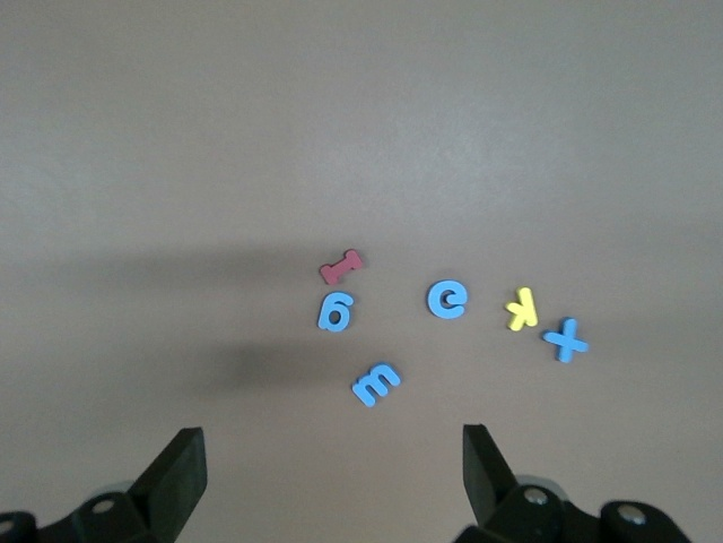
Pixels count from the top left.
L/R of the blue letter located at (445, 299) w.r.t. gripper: Right.
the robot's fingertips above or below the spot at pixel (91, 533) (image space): Above.
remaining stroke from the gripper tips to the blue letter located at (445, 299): 19.4 cm.
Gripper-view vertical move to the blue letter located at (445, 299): Up.
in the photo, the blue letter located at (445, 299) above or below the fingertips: Above.
